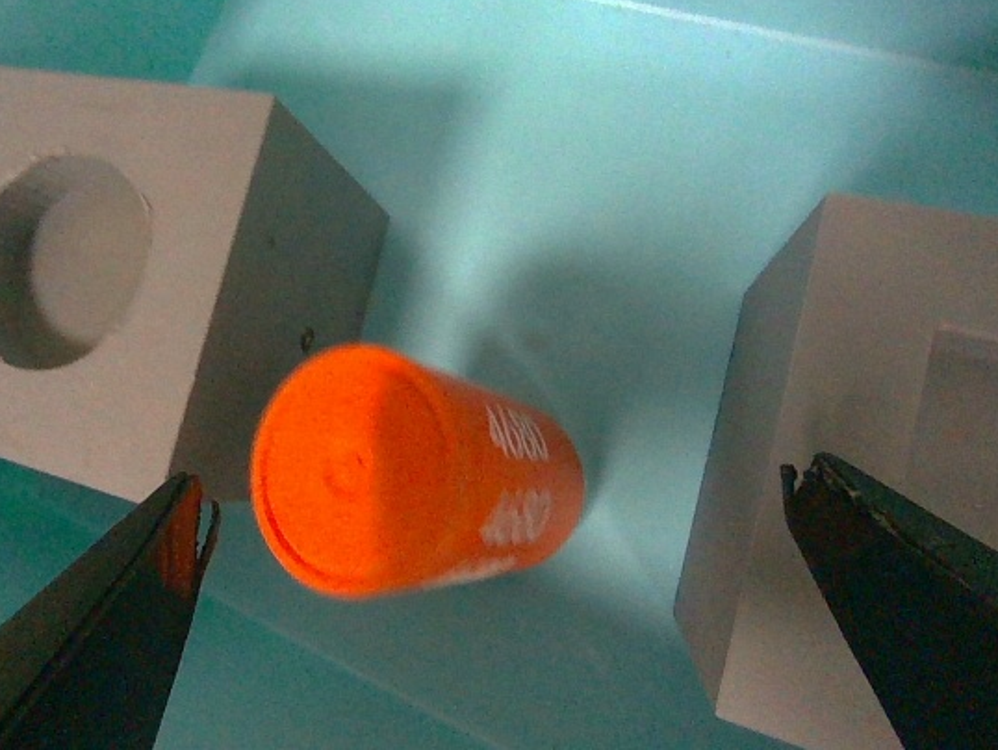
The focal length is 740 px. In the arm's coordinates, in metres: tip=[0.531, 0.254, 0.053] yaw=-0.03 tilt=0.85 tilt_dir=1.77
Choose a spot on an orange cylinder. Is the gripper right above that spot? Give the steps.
Orange cylinder: pixel (409, 474)
Spot straight below the gripper: (475, 482)
Error right in the image ~ -0.010 m
Error up in the image ~ 0.001 m
Image right, in the arm's axes = (cos(yaw), sin(yaw)) = (cos(-0.03), sin(-0.03)) = (1.000, -0.030)
Image up, in the arm's axes = (-sin(yaw), cos(yaw)) = (0.030, 1.000)
Move = error right * image right + error up * image up = -0.010 * (1.000, -0.030) + 0.001 * (0.030, 1.000) = (-0.010, 0.001) m
New position = tip + move = (0.531, 0.254) + (-0.010, 0.001) = (0.521, 0.255) m
Distance to move = sqrt((-0.010)**2 + 0.001**2) = 0.010 m
Lined up (within 0.02 m)? 0.010 < 0.02, so yes
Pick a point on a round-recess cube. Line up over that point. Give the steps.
Round-recess cube: pixel (95, 286)
Spot straight below the gripper: (475, 482)
Error right in the image ~ -0.098 m
Error up in the image ~ 0.049 m
Image right, in the arm's axes = (cos(yaw), sin(yaw)) = (cos(-0.03), sin(-0.03)) = (1.000, -0.030)
Image up, in the arm's axes = (-sin(yaw), cos(yaw)) = (0.030, 1.000)
Move = error right * image right + error up * image up = -0.098 * (1.000, -0.030) + 0.049 * (0.030, 1.000) = (-0.097, 0.052) m
New position = tip + move = (0.531, 0.254) + (-0.097, 0.052) = (0.434, 0.306) m
Distance to move = sqrt((-0.097)**2 + 0.052**2) = 0.110 m
Lined up already (within 0.02 m)? 0.110 >= 0.02, so no
